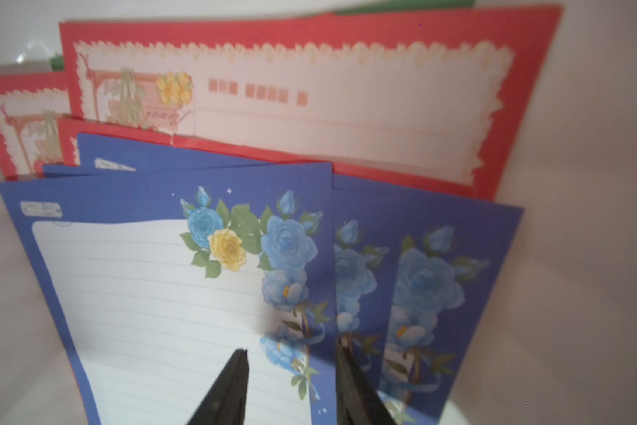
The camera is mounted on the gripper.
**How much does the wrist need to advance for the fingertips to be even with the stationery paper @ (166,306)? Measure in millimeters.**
Counting only the direction the gripper points, the stationery paper @ (166,306) is ahead of the jaw tips by 27 mm.

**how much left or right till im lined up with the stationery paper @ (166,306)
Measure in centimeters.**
Compared with the fingertips, the stationery paper @ (166,306) sits off to the side by 6.2 cm left.

